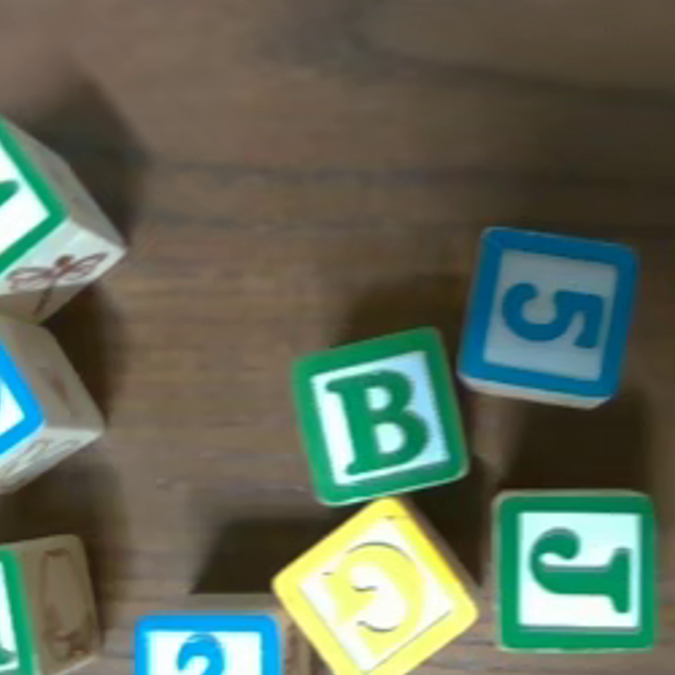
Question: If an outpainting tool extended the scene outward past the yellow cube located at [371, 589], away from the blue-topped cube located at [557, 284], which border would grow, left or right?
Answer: left

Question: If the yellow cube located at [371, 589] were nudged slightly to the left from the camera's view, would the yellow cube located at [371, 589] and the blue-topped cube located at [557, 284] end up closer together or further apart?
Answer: further apart

